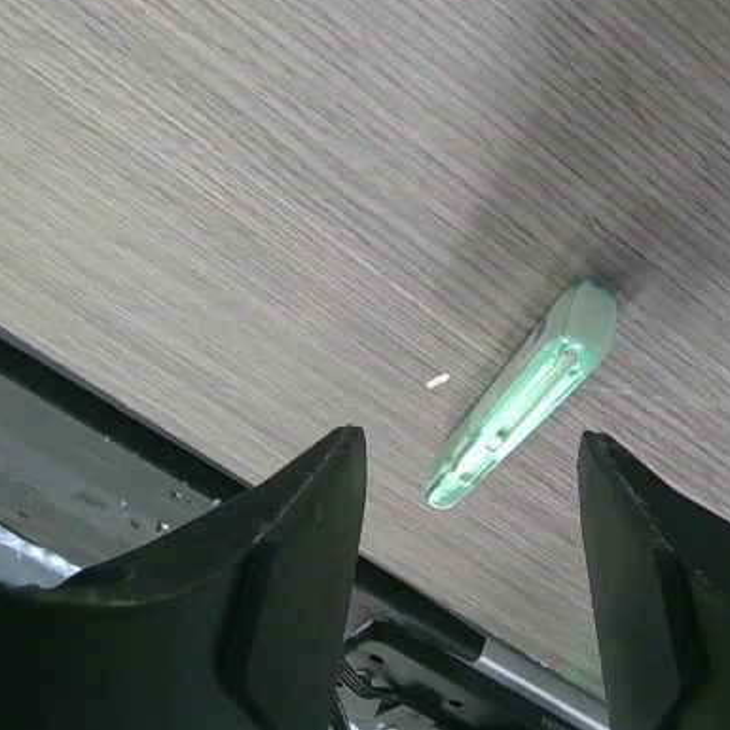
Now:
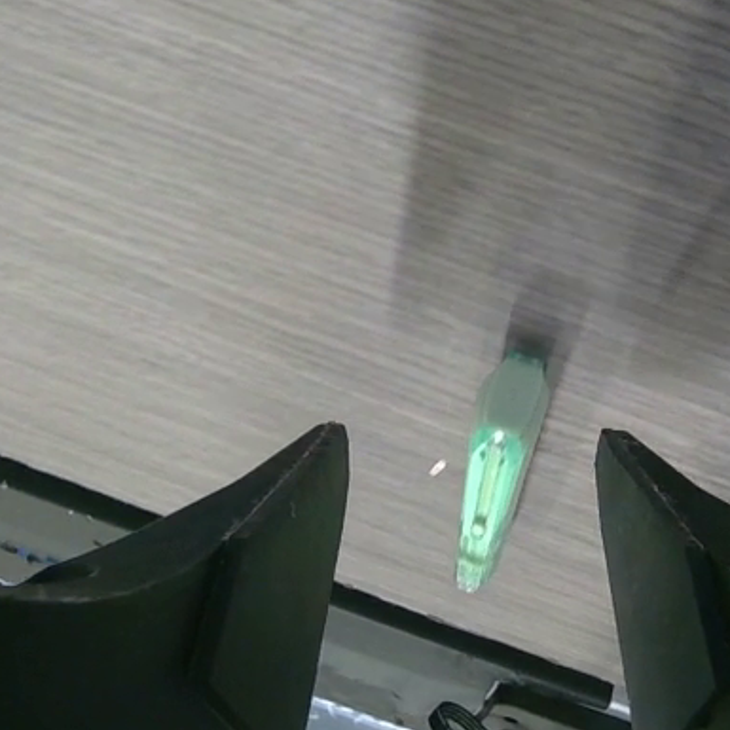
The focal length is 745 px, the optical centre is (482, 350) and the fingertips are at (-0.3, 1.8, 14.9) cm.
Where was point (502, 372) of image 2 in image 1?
[584, 294]
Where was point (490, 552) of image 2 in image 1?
[484, 471]
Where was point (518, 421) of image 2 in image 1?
[597, 335]
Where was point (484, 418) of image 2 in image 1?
[565, 330]
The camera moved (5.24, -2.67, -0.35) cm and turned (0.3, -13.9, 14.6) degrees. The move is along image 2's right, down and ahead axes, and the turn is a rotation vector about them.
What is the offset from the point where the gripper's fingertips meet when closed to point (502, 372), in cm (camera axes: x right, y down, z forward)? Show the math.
Same point in image 1: (584, 294)
Lens distortion: small
With the camera's turn undone = (584, 294) rotated by (-0.3, 13.9, -14.6) degrees = (758, 245)
Disparity in x = 758 − 502 = 256 px
Pixels from centre = 758 − 482 = 276 px
Depth = (focal length × move right − pixels from centre × move ahead) / disparity = (745 × 5.24 − 276 × (-0.35)) / 256 = (3903.8 − (-96.6)) / 256 = 4000.4 / 256 = 15.6 cm
Right of the camera = (x − centre x) × depth / focal length = (502 − 482) × 15.6 / 745 = 0.4 cm
Down from the camera = (y − centre y) × depth / focal length = (372 − 350) × 15.6 / 745 = 0.5 cm
From the fingertips = (right, down, depth) − fingertips = (0.4, 0.5, 15.6) − (-0.3, 1.8, 14.9) = (0.7, -1.3, 0.7) cm
Would the fingertips close on that exact spot? maybe
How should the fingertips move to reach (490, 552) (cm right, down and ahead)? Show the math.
Same point in image 1: (484, 471)
Lens distortion: small
With the camera's turn undone = (484, 471) rotated by (-0.3, 13.9, -14.6) degrees = (699, 451)
Disparity in x = 699 − 490 = 209 px
Pixels from centre = 699 − 482 = 217 px
Depth = (focal length × move right − pixels from centre × move ahead) / disparity = (745 × 5.24 − 217 × (-0.35)) / 209 = (3903.8 − (-75.95)) / 209 = 3979.75 / 209 = 19.0 cm
Right of the camera = (x − centre x) × depth / focal length = (490 − 482) × 19.0 / 745 = 0.2 cm
Down from the camera = (y − centre y) × depth / focal length = (552 − 350) × 19.0 / 745 = 5.2 cm
From the fingertips = (right, down, depth) − fingertips = (0.2, 5.2, 19.0) − (-0.3, 1.8, 14.9) = (0.5, 3.4, 4.1) cm
Would the fingertips close on that exact spot? no
